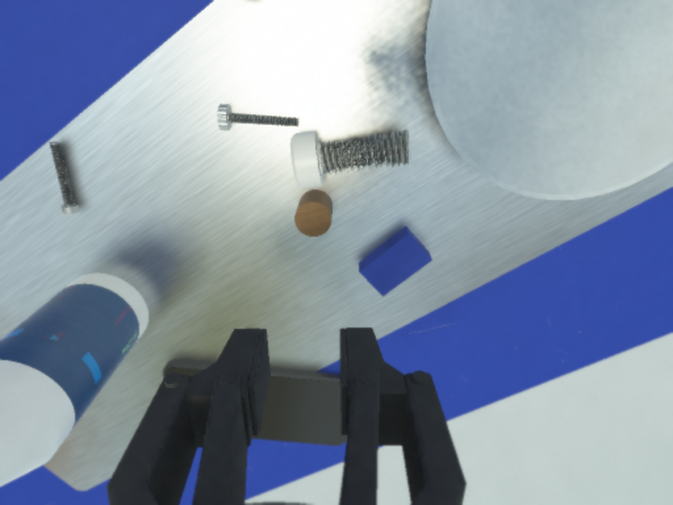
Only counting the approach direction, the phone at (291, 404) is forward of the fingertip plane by 5 inches.
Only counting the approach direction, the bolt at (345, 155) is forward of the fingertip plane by 4 inches.
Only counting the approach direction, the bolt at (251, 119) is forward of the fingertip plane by 5 inches.
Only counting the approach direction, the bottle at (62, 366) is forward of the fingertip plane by 2 inches.
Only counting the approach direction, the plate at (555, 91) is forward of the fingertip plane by 5 inches.
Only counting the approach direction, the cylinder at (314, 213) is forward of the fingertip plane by 4 inches.
